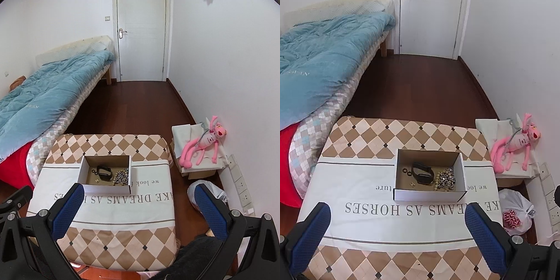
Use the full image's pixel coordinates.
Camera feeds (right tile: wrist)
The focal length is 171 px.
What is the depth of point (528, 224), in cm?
66.2
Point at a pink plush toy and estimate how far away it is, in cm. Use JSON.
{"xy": [516, 143], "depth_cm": 82.3}
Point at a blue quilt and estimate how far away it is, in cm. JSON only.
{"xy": [290, 82], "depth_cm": 50.4}
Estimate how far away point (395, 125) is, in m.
0.61
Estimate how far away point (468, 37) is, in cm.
167.6
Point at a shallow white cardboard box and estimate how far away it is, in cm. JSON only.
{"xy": [430, 195], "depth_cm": 40.4}
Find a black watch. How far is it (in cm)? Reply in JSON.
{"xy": [423, 172], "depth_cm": 49.0}
